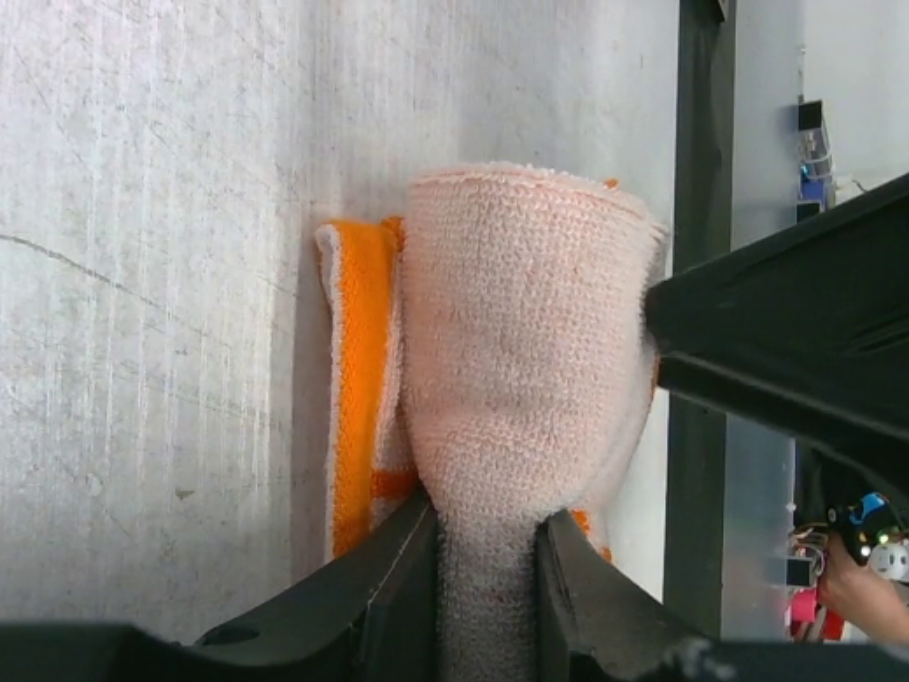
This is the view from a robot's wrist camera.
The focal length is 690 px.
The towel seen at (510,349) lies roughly 4.2 centimetres from the fingertips.
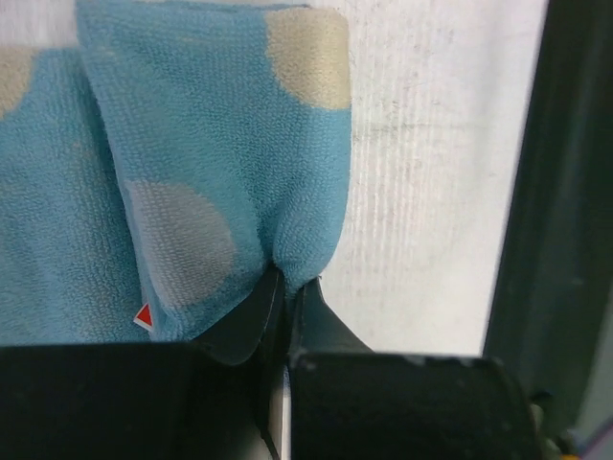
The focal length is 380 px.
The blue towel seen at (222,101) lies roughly 7.0 centimetres from the fingertips.
